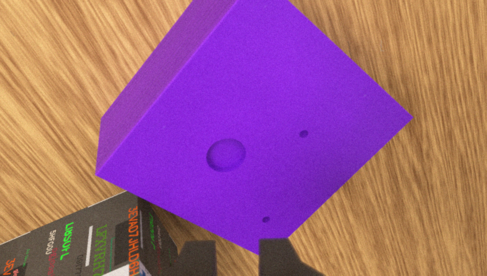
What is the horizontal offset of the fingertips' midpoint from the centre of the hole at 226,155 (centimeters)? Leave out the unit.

2.8

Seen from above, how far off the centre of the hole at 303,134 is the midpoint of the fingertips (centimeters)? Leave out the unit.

5.3

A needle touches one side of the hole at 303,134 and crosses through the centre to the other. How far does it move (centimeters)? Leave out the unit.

0.4

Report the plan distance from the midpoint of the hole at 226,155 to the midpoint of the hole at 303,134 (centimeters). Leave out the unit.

3.7

